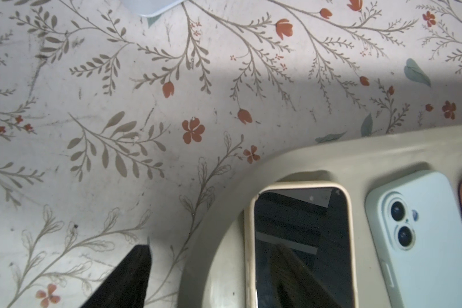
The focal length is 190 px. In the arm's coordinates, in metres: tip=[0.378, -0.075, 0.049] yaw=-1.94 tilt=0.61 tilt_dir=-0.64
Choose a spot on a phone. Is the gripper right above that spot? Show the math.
Phone: at (414, 218)
Going straight down, the gripper lands at: (197, 231)
Error right in the picture ~ 0.166 m
Error up in the picture ~ 0.003 m
Picture right, in the arm's axes = (cos(yaw), sin(yaw)) = (cos(-1.94), sin(-1.94)) = (-0.361, -0.933)
Picture up, in the arm's axes = (-sin(yaw), cos(yaw)) = (0.933, -0.361)
Move = error right * picture right + error up * picture up = 0.166 * (-0.361, -0.933) + 0.003 * (0.933, -0.361) = (-0.057, -0.156) m
Goal = tip + move = (0.378, -0.075) + (-0.057, -0.156) = (0.321, -0.231) m
Length of the move = sqrt((-0.057)**2 + (-0.156)**2) = 0.166 m
Lined up (within 0.02 m)? 0.166 >= 0.02, so no
